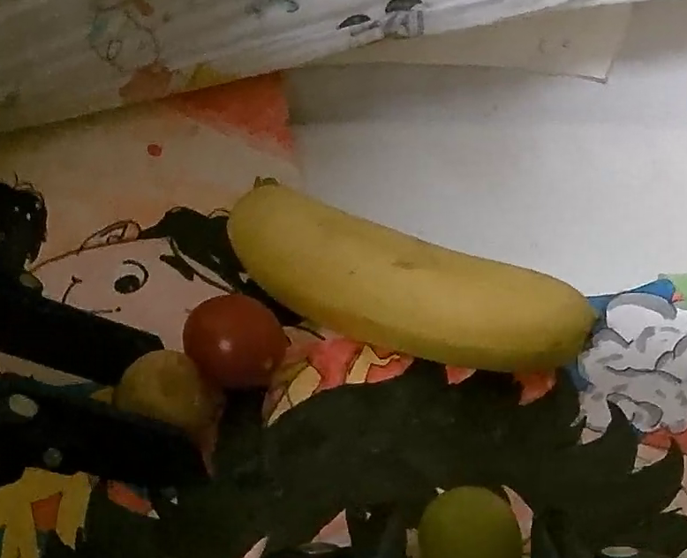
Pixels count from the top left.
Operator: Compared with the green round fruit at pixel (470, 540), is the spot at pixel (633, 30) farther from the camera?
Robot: Yes.
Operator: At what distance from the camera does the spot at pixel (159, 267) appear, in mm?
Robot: 236 millimetres.
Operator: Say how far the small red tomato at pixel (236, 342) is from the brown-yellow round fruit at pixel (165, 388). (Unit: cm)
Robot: 2.4 centimetres.
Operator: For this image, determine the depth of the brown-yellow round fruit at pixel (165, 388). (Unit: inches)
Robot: 6.6 inches.
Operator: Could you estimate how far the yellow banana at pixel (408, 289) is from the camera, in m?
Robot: 0.192 metres.
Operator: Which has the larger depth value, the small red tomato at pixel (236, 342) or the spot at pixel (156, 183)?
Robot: The spot at pixel (156, 183).
